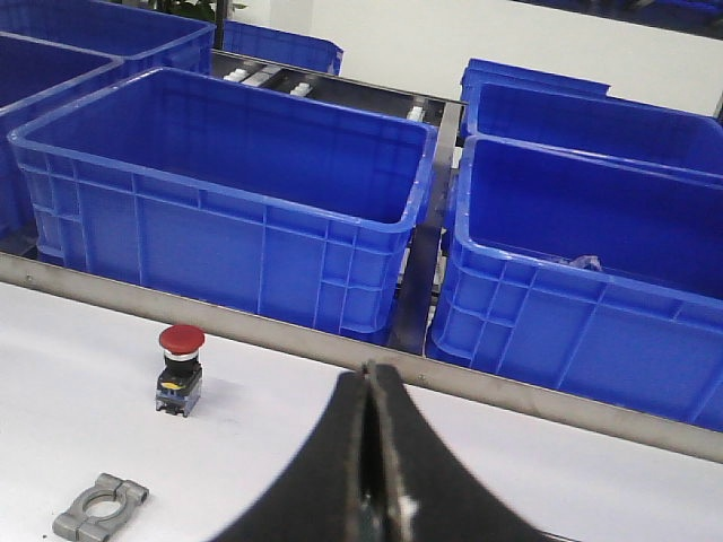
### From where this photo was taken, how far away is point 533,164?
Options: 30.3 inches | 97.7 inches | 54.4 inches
30.3 inches

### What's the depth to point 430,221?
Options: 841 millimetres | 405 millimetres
841 millimetres

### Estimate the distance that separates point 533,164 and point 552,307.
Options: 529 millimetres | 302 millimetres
302 millimetres

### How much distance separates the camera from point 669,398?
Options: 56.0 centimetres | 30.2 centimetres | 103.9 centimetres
56.0 centimetres

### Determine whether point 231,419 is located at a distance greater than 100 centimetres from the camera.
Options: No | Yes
No

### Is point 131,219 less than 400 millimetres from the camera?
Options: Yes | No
No

